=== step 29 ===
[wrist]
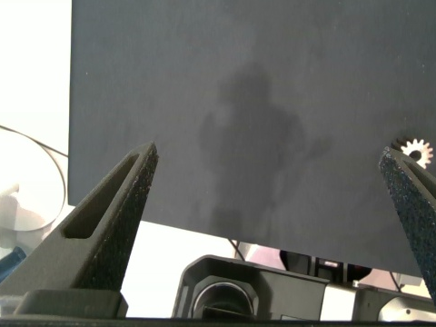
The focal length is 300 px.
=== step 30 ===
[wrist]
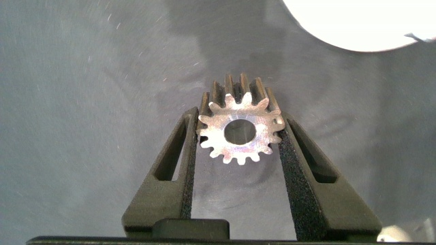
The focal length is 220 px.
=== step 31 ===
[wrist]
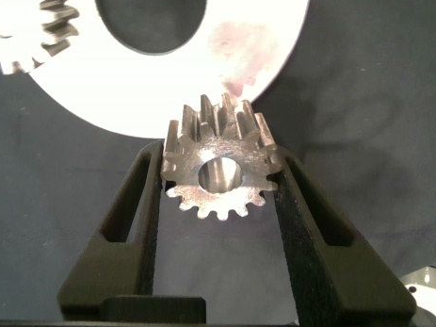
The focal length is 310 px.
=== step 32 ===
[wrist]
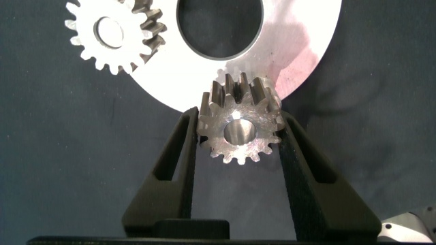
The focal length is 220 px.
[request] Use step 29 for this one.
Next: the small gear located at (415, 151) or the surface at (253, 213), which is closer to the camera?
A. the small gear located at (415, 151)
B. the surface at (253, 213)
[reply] A
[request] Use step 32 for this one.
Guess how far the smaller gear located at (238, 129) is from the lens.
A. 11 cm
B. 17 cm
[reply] A
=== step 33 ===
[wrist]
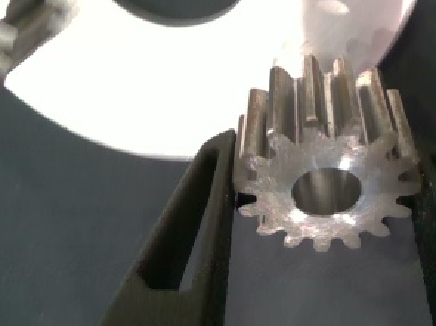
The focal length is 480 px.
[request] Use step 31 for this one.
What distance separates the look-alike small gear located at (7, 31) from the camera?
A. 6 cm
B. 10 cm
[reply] B
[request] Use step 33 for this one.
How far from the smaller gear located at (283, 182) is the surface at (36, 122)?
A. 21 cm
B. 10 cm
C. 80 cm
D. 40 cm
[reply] B
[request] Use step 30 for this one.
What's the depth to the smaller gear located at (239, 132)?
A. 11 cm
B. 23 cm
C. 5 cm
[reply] A
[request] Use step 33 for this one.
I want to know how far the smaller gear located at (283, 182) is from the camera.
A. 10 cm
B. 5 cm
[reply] A
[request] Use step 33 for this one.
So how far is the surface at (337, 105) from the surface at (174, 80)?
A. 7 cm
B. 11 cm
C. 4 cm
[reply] A
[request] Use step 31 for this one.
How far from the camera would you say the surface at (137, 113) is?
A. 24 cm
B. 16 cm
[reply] B
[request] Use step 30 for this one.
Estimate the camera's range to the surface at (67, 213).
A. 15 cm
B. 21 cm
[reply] B
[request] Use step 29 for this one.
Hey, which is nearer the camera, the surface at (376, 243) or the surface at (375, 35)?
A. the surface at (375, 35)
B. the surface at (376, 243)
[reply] A
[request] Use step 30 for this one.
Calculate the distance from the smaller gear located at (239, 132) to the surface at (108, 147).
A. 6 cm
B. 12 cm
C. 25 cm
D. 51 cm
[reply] B
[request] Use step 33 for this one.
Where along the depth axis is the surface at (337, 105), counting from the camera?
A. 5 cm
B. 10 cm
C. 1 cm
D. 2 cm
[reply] B
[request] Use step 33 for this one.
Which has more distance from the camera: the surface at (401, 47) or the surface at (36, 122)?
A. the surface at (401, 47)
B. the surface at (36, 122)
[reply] B
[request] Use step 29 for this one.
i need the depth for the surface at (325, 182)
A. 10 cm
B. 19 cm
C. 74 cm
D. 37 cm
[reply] D
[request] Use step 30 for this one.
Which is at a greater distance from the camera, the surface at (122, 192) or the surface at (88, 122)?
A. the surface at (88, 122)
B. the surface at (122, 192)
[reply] B
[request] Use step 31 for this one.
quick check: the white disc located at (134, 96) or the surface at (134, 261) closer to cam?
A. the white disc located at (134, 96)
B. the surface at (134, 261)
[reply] B
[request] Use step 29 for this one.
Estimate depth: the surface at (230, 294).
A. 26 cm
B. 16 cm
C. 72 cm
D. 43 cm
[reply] D
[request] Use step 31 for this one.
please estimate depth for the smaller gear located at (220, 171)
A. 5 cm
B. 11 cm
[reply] B
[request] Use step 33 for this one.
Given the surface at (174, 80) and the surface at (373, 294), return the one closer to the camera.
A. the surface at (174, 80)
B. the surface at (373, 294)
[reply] A
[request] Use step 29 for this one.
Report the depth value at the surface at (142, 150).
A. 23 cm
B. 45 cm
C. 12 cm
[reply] C
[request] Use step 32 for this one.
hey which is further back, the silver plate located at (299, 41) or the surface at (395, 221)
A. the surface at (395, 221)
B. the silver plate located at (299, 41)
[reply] A
